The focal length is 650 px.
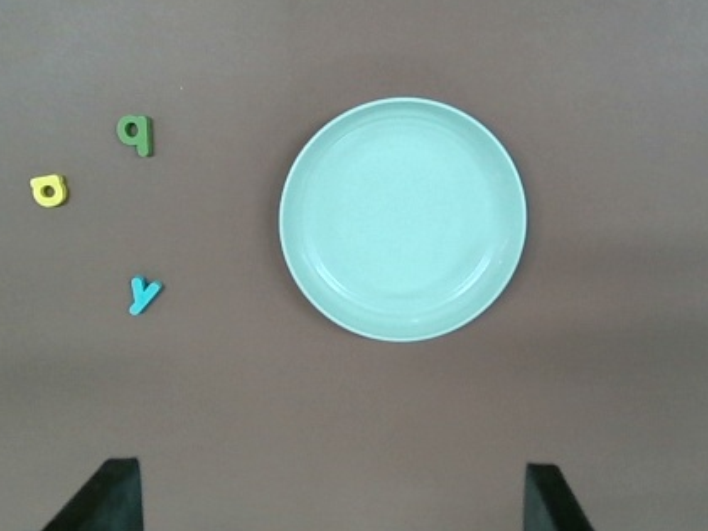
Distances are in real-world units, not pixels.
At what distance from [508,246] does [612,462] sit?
23.7 cm

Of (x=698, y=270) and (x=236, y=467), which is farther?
(x=236, y=467)

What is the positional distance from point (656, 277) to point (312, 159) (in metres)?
0.313

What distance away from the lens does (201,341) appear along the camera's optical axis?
576 mm

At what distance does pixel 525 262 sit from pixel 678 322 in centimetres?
15.1

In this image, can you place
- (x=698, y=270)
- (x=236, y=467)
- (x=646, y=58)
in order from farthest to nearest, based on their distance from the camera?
(x=236, y=467), (x=698, y=270), (x=646, y=58)

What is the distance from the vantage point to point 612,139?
0.529 metres

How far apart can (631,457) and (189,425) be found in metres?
0.405

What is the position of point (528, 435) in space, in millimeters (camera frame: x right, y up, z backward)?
(159, -155, -594)

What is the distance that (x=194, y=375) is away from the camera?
22.99 inches

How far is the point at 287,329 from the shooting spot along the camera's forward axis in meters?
0.572

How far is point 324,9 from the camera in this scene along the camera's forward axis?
20.02 inches

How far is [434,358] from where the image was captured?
0.577 meters

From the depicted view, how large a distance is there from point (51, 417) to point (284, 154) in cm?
31.6

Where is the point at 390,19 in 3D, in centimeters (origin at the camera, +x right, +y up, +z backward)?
(2.9, 19.6, -51.0)

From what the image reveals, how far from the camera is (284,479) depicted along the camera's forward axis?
0.608m

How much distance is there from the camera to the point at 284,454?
1.973 ft

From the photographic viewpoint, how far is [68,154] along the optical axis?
53.9 centimetres

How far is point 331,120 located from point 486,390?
0.273 m

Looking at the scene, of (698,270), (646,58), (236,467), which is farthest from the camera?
(236,467)

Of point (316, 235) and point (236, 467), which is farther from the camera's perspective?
point (236, 467)

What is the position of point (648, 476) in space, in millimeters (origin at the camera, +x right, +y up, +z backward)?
(275, -197, -602)

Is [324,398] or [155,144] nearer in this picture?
[155,144]
